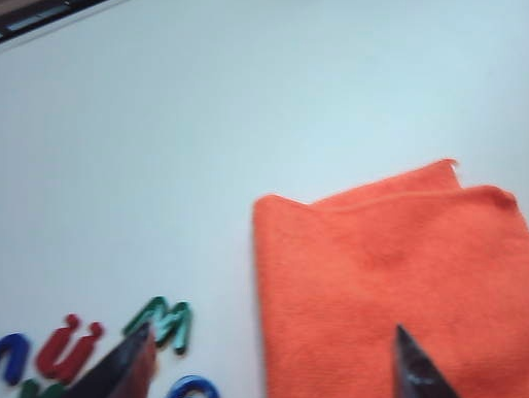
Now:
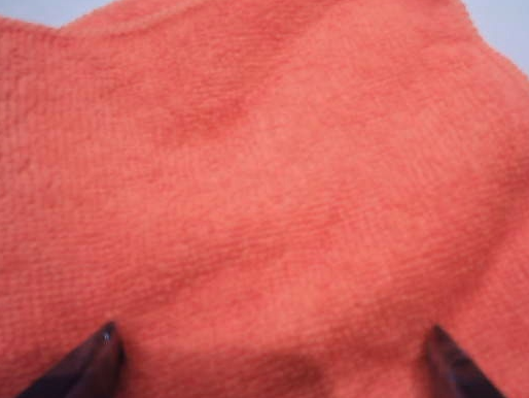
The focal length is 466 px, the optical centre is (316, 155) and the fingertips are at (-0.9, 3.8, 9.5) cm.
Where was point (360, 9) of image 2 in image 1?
[466, 212]
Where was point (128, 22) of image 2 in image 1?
[344, 206]
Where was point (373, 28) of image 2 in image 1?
[474, 223]
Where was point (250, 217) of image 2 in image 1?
[414, 313]
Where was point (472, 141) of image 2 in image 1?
out of view
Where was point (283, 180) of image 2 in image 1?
[429, 298]
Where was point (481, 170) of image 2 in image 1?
out of view
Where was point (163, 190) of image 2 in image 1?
[365, 294]
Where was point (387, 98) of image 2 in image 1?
[482, 262]
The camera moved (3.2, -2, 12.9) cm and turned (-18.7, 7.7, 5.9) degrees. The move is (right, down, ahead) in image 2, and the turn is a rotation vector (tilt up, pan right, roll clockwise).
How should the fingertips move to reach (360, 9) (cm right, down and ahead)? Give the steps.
Match in image 1: (466, 212)
Lens distortion: small, but the point shifts too little to triangulate reliably
Estimated depth ≈ 14.3 cm
Right of the camera = (x − centre x) × depth ÷ focal length = (360 − 316) × 14.3 ÷ 466 = 1.4 cm
Down from the camera = (y − centre y) × depth ÷ focal length = (9 − 155) × 14.3 ÷ 466 = -4.5 cm
Offset = (right, down, depth) − fingertips = (1.4, -4.5, 14.3) − (-0.9, 3.8, 9.5) = (2.3, -8.3, 4.8) cm
If I closed now, would that point be between the fingertips? no
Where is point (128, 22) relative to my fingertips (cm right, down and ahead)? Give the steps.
Match in image 1: (344, 206)
Lens distortion: small
Without the rotation = (344, 206) rotated by (18.7, -7.7, -5.9) degrees = (278, 52)
Disparity in x = 278 − 128 = 150 px
Pixels from centre = 278 − 316 = -38 px
Depth = (focal length × move right − pixels from centre × move ahead) ÷ disparity = (466 × 3.2 − (-38) × 12.9) ÷ 150 = (1491.2 − (-490.2)) ÷ 150 = 1981.4 ÷ 150 = 13.2 cm
Right of the camera = (x − centre x) × depth ÷ focal length = (128 − 316) × 13.2 ÷ 466 = -5.3 cm
Down from the camera = (y − centre y) × depth ÷ focal length = (22 − 155) × 13.2 ÷ 466 = -3.8 cm
Offset = (right, down, depth) − fingertips = (-5.3, -3.8, 13.2) − (-0.9, 3.8, 9.5) = (-4.4, -7.6, 3.7) cm
If I closed now, would that point be between the fingertips? no
